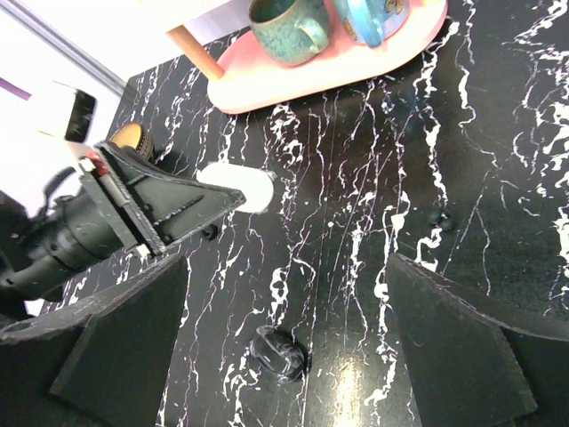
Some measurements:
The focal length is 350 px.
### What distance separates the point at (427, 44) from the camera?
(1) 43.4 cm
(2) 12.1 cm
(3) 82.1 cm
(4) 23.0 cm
1

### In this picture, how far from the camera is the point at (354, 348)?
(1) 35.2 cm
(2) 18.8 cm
1

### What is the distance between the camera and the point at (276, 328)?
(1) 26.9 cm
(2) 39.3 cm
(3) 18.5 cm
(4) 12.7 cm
2

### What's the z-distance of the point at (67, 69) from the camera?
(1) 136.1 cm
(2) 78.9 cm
2

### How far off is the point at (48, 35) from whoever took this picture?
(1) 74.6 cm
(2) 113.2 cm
1

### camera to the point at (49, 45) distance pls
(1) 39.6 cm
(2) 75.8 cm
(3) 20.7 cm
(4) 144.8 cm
2

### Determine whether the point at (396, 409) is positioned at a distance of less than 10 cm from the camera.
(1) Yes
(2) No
2

